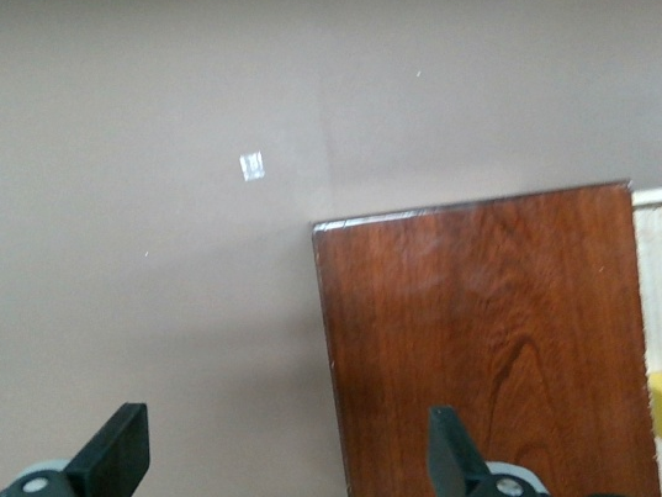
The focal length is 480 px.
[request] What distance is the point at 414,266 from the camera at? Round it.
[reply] 38 cm
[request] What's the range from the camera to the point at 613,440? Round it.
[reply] 40 cm
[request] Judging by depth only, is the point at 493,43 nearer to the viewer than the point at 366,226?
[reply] nope
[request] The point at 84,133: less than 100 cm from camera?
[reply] yep
